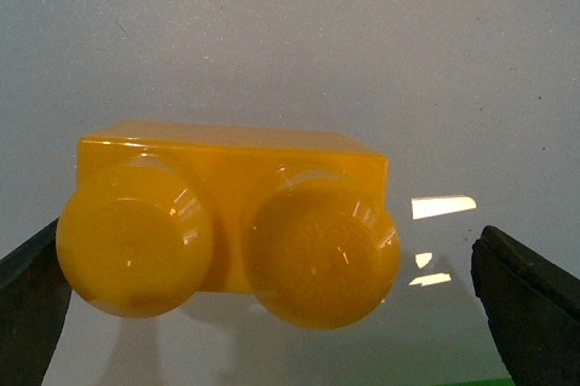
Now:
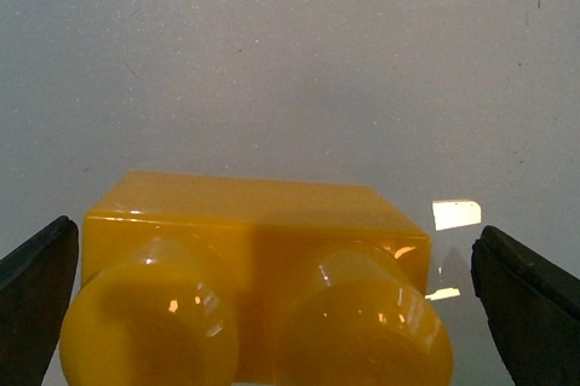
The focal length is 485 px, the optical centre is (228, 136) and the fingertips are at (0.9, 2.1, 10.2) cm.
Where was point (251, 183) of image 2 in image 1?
[233, 129]
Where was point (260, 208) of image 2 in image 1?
[237, 139]
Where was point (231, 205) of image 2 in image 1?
[212, 137]
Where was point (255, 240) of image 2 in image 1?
[230, 161]
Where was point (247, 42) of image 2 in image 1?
[230, 2]
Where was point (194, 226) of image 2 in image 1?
[177, 149]
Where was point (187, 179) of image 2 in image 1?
[175, 126]
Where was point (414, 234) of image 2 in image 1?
[373, 155]
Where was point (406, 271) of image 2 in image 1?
[367, 188]
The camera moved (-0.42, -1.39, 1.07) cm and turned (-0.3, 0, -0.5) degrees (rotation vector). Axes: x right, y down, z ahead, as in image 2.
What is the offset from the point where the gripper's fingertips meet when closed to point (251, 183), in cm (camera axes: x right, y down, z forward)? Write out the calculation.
In image 1: (233, 129)
Lens distortion: small
Corrected for the turn = (233, 129) rotated by (0.3, 0, 0.5) degrees = (233, 127)
Disparity in y = 127 - 183 = -56 px
Pixels from centre = 127 - 136 = -9 px
Depth = (focal length * move down - pixels from centre * move ahead) / disparity = (485 * (-1.39) - (-9) * 1.07) / (-56) = (-674.15 - (-9.63)) / (-56) = -664.52 / (-56) = 11.9 cm
Right of the camera = (x - centre x) * depth / focal length = (251 - 228) * 11.9 / 485 = 0.6 cm
Down from the camera = (y - centre y) * depth / focal length = (183 - 136) * 11.9 / 485 = 1.2 cm
Offset = (right, down, depth) - fingertips = (0.6, 1.2, 11.9) - (0.9, 2.1, 10.2) = (-0.3, -0.9, 1.7) cm
Would closing now pinch that exact spot? no
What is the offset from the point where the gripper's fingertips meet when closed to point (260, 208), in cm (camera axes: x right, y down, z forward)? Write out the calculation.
In image 1: (237, 139)
Lens distortion: small
Corrected for the turn = (237, 139) rotated by (0.3, 0, 0.5) degrees = (237, 137)
Disparity in y = 137 - 208 = -71 px
Pixels from centre = 137 - 136 = 1 px
Depth = (focal length * move down - pixels from centre * move ahead) / disparity = (485 * (-1.39) - 1 * 1.07) / (-71) = (-674.15 - 1.07) / (-71) = -675.22 / (-71) = 9.5 cm
Right of the camera = (x - centre x) * depth / focal length = (260 - 228) * 9.5 / 485 = 0.6 cm
Down from the camera = (y - centre y) * depth / focal length = (208 - 136) * 9.5 / 485 = 1.4 cm
Offset = (right, down, depth) - fingertips = (0.6, 1.4, 9.5) - (0.9, 2.1, 10.2) = (-0.3, -0.7, -0.7) cm
Would closing now pinch that exact spot? yes
